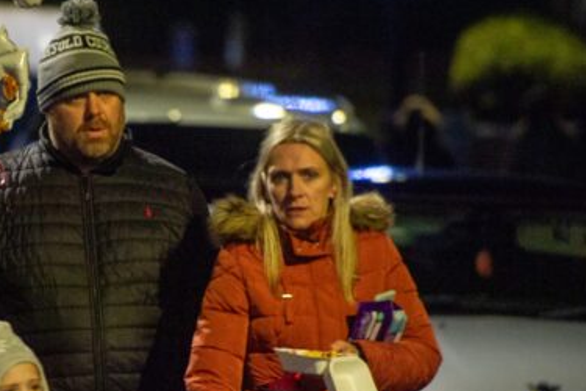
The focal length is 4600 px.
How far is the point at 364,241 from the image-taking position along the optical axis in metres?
11.6

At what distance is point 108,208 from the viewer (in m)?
11.4

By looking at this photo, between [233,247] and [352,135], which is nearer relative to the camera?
[233,247]

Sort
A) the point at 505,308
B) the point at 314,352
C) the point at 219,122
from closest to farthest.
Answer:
the point at 314,352 → the point at 505,308 → the point at 219,122

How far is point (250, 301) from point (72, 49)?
0.76 metres

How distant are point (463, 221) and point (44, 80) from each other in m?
8.13

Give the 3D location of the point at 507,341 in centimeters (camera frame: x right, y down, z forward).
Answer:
(84, 57, 1806)

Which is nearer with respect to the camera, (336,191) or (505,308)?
(336,191)

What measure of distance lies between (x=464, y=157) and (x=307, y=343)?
25.6 m

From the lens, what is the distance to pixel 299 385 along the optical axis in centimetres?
1138

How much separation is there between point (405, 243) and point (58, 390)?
346 inches

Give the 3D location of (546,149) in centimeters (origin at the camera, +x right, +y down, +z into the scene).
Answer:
(178, -32, 3239)

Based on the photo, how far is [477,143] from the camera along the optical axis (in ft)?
123

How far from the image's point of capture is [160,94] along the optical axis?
24.3 m

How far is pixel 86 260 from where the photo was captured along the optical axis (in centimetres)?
1135

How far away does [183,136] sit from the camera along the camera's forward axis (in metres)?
22.8

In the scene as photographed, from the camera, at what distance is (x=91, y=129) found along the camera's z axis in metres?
11.3

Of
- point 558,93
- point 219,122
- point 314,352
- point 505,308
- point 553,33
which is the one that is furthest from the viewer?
point 553,33

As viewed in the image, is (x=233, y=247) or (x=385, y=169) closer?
(x=233, y=247)

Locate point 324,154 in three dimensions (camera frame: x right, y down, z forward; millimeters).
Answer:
(78, -104, 11505)

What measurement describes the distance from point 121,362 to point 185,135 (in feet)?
37.8

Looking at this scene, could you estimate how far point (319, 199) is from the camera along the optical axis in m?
11.4

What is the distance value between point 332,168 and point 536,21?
47485 mm
